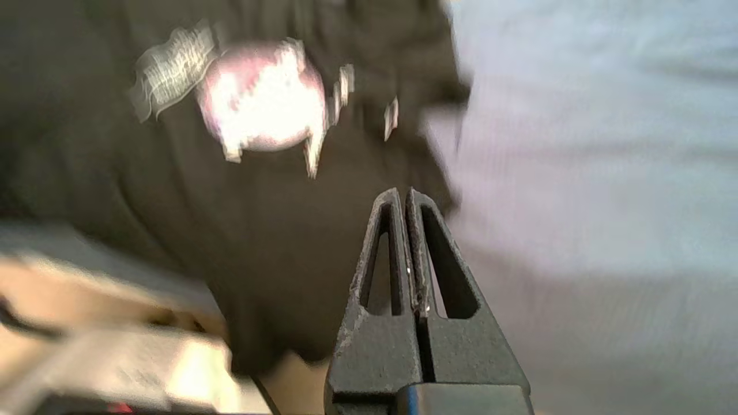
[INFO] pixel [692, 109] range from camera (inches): 14
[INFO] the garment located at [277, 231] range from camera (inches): 14
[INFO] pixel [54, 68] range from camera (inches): 15
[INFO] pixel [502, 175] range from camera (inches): 12
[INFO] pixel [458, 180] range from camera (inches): 12
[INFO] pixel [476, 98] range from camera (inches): 14
